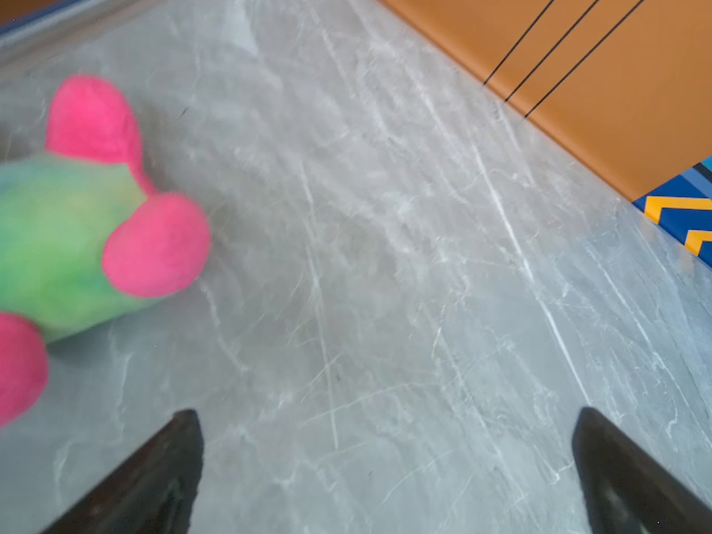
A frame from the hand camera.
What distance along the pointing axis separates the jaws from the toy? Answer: 57 mm
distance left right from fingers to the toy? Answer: 142 mm left
